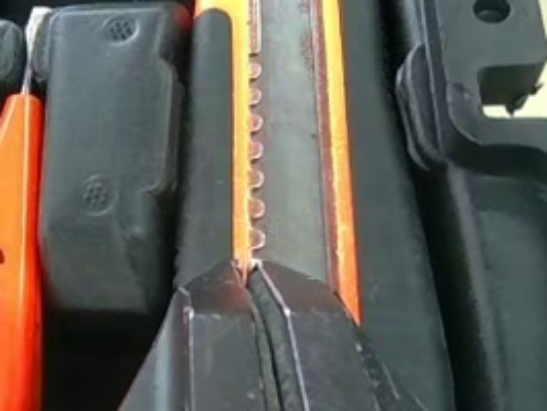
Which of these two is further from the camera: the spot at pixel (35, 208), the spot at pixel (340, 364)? The spot at pixel (35, 208).
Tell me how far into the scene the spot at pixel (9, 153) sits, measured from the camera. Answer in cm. ~12.1 cm.
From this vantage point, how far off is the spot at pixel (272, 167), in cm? ~11.7 cm.
